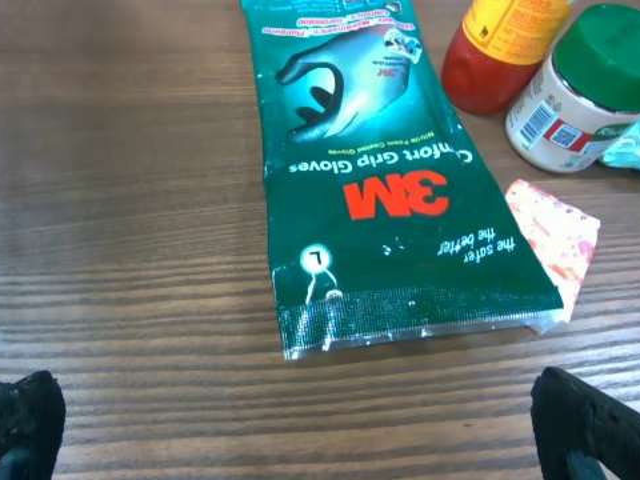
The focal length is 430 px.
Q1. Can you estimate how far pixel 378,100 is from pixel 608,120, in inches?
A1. 5.3 in.

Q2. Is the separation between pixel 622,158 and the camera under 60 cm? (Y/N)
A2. Y.

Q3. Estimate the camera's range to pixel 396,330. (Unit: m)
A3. 0.211 m.

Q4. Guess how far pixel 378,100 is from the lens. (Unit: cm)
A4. 28.3 cm.

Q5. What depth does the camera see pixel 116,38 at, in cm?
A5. 31.2 cm.

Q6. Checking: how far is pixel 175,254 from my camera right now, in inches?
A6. 9.3 in.

